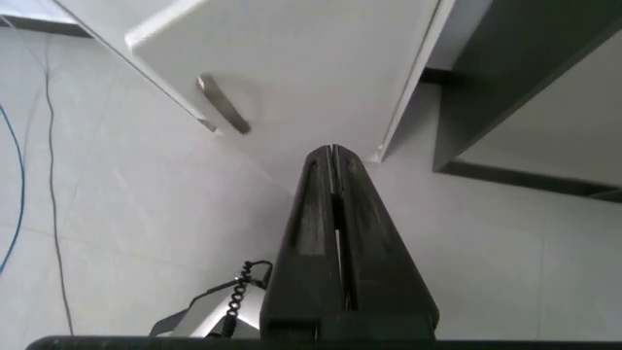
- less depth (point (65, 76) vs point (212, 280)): point (212, 280)
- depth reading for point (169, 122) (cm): 116.0
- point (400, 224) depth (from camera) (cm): 101.8
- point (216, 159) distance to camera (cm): 112.5
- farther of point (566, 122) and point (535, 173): point (535, 173)
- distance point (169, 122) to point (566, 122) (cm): 113.7
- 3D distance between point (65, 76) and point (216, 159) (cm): 72.2
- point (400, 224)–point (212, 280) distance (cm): 65.5
